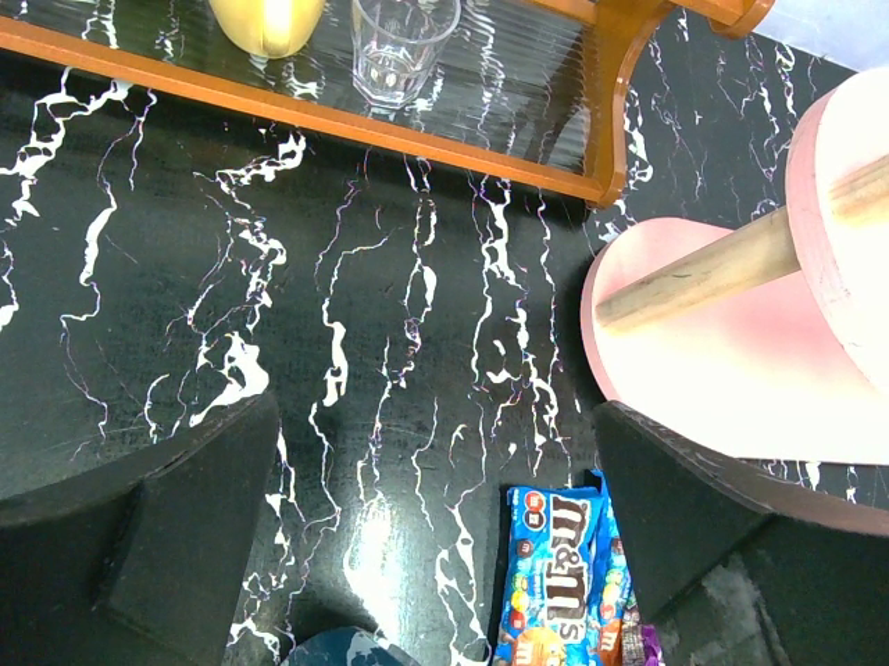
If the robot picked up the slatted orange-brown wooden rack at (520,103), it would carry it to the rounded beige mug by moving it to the left in the frame.
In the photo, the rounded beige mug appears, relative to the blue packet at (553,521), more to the left.
